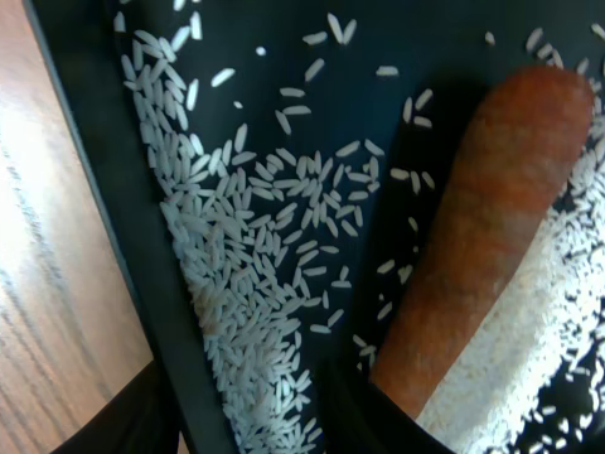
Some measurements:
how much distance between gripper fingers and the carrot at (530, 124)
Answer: Close to 93 millimeters.
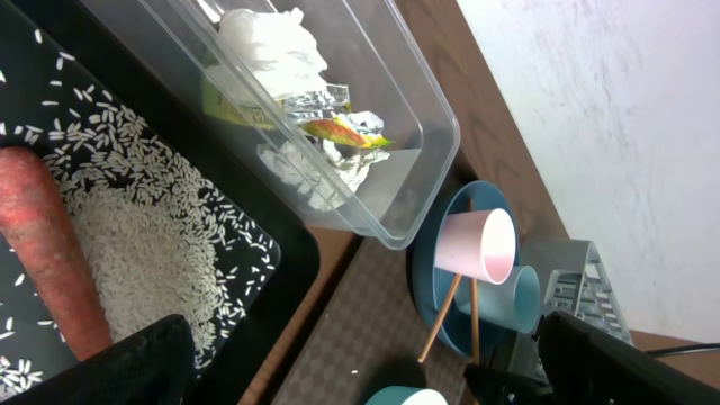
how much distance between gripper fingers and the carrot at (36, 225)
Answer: Close to 177 millimeters.
